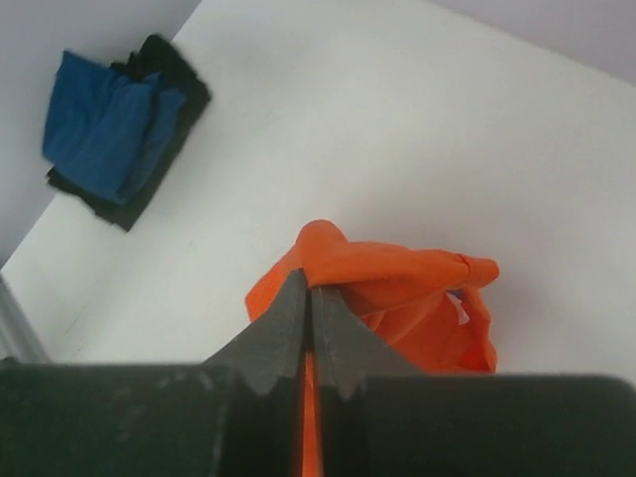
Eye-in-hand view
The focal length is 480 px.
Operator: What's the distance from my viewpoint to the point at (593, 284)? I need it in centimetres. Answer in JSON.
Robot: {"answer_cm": 44.1}
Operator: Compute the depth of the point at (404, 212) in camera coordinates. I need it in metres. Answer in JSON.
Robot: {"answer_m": 0.533}
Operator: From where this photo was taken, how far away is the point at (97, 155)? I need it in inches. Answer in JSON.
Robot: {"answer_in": 25.3}
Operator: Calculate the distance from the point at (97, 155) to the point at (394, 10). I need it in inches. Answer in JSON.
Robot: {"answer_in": 17.4}
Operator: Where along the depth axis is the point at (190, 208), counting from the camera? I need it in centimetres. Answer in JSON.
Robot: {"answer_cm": 66.0}
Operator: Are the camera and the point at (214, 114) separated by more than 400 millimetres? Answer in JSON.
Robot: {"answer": true}
